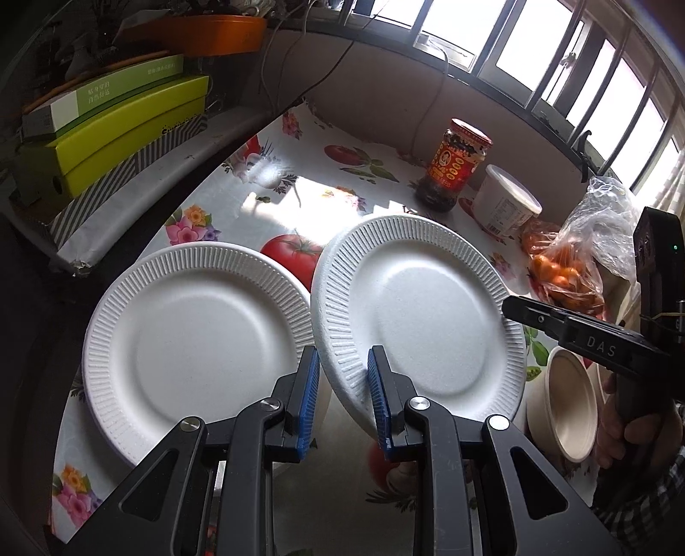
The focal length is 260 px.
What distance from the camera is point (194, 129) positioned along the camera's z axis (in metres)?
0.33

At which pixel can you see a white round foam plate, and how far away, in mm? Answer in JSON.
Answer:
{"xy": [422, 308], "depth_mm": 166}

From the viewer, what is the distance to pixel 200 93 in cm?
28.7

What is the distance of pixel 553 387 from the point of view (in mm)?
217

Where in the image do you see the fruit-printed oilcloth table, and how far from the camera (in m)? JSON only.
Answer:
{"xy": [300, 188], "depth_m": 0.299}

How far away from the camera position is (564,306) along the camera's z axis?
337 millimetres

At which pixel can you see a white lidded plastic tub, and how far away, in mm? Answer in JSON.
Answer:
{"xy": [505, 205], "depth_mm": 335}

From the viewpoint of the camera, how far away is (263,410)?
76mm

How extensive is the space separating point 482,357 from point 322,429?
0.400 ft

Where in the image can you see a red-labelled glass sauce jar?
(454, 167)

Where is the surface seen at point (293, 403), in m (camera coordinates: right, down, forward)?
(-0.016, 0.039, 0.080)

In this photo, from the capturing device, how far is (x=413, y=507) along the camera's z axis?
0.13 meters

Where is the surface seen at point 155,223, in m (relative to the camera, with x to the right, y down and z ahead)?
(-0.250, -0.087, 0.284)

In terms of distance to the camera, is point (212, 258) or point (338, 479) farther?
point (212, 258)

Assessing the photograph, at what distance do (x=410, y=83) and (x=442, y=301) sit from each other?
46.1 centimetres

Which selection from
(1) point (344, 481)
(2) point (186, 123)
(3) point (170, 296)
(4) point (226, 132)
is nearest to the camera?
(1) point (344, 481)

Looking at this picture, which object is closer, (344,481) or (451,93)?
(344,481)

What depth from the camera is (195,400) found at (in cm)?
14.0

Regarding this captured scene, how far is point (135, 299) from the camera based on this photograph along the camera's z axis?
0.15m

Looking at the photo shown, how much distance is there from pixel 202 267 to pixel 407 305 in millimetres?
152

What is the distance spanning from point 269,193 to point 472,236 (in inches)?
11.50

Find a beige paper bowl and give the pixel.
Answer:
(565, 411)
